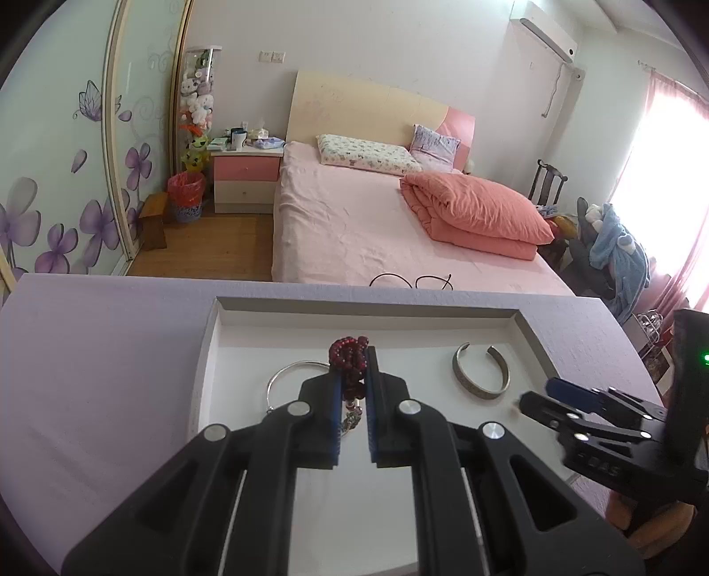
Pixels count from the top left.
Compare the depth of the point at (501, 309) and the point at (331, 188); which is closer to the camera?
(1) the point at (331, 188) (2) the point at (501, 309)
(2) the point at (501, 309)
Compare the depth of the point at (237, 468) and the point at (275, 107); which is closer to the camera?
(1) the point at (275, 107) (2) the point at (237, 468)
(2) the point at (237, 468)
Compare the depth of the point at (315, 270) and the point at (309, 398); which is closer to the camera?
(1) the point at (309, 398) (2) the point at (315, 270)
(1) the point at (309, 398)
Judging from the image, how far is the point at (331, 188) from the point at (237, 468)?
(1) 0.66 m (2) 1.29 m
(2) 1.29 m
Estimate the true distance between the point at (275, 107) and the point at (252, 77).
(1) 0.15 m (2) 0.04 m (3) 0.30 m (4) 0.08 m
(3) 0.30 m
